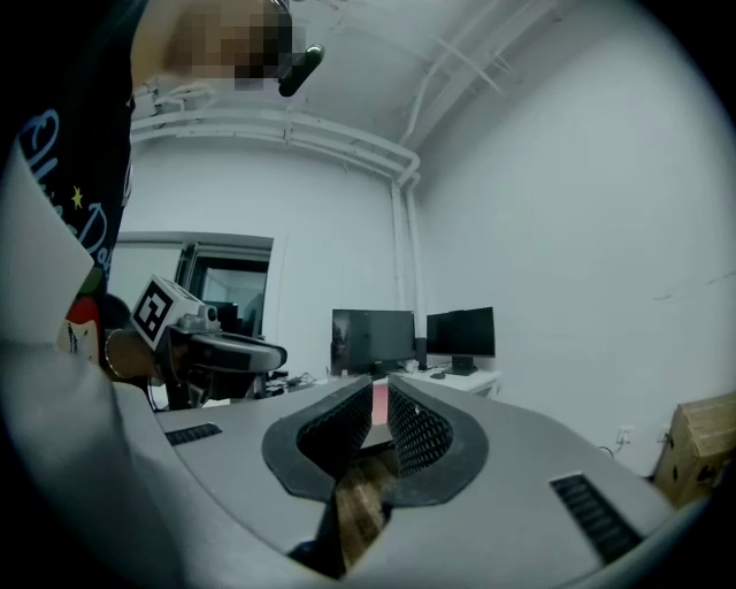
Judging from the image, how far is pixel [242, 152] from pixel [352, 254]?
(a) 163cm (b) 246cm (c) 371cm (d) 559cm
(a)
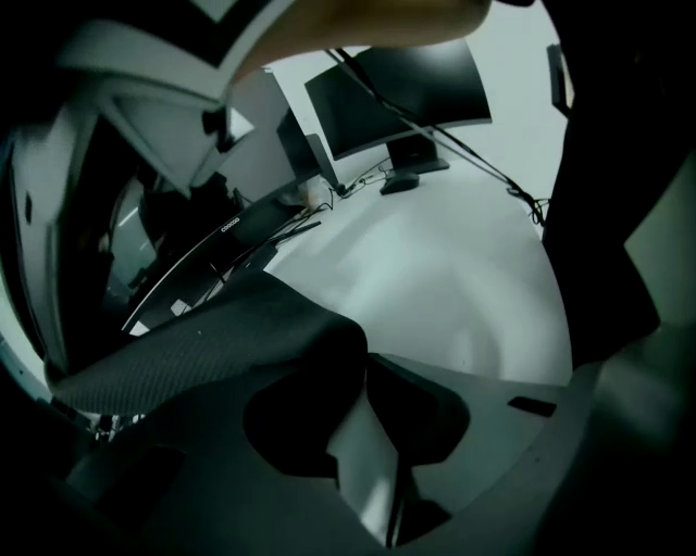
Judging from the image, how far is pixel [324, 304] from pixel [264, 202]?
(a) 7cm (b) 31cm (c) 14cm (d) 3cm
(b)
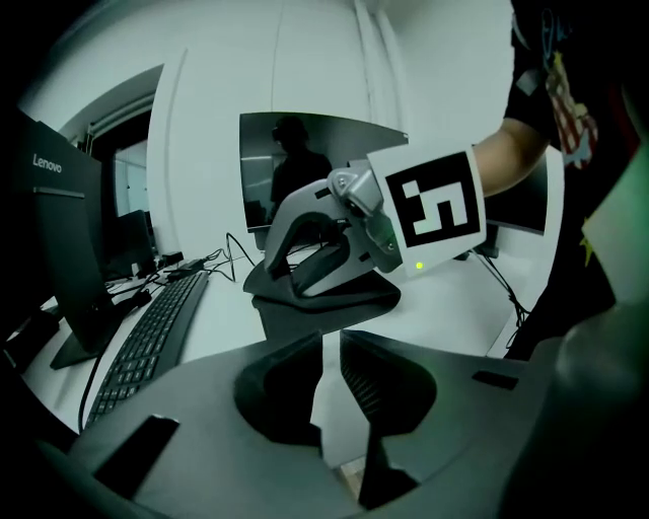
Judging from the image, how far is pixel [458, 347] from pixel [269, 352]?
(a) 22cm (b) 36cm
(a)
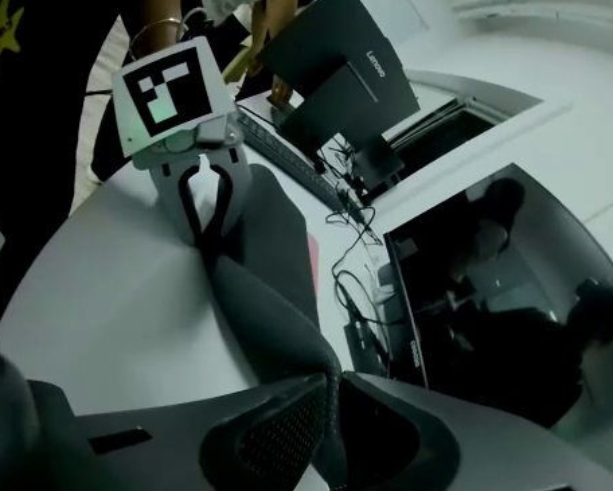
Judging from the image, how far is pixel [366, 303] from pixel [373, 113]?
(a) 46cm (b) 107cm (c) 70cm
(c)
